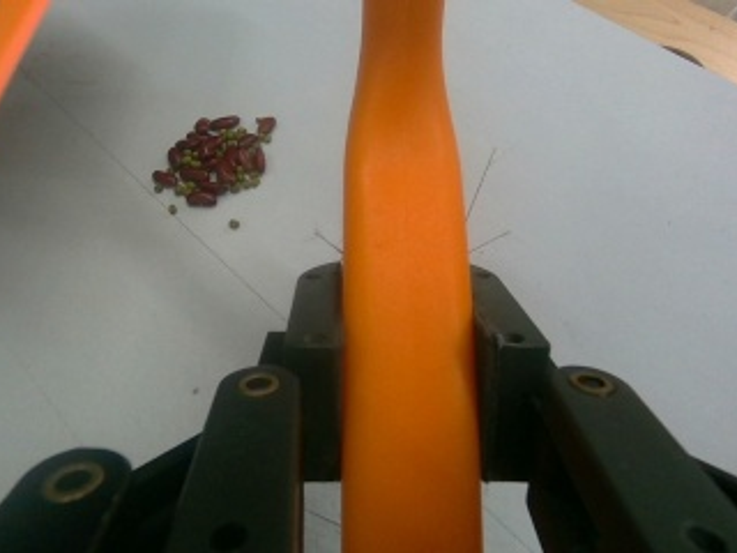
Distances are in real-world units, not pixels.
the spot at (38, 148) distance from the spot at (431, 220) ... 26 centimeters.
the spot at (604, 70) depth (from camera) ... 31 centimeters.
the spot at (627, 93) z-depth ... 30 centimeters.
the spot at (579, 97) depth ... 30 centimeters.
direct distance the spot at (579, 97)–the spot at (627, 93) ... 3 centimeters.
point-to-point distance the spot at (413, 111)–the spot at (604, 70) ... 27 centimeters.
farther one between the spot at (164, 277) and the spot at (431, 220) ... The spot at (164, 277).
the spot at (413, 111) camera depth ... 10 centimeters.
